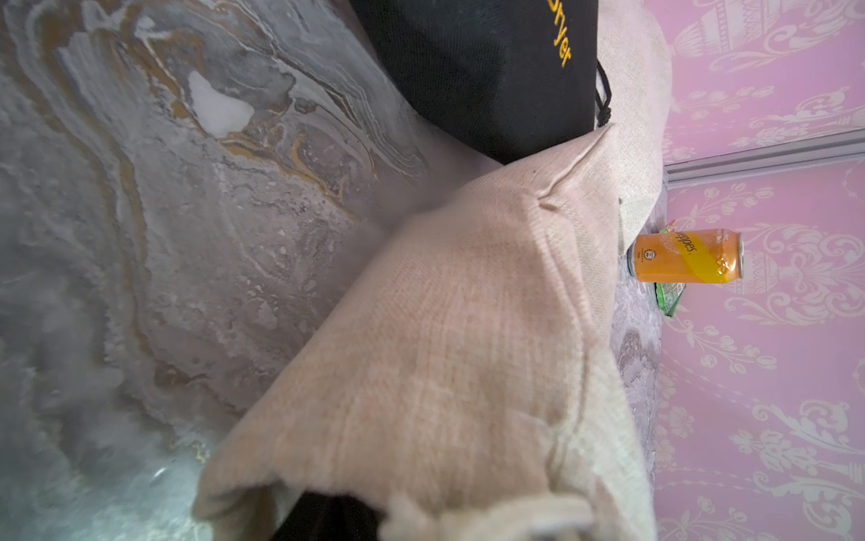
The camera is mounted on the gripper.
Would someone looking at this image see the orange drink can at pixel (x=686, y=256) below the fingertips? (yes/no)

No.

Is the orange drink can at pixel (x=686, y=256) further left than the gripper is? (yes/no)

no

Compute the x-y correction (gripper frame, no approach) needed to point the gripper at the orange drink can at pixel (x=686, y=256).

Move 0.332 m to the right and 0.078 m down.

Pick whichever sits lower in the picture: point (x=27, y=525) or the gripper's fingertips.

In the picture, point (x=27, y=525) appears lower than the gripper's fingertips.

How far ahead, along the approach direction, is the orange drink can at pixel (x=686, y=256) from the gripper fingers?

Around 0.292 m to go.

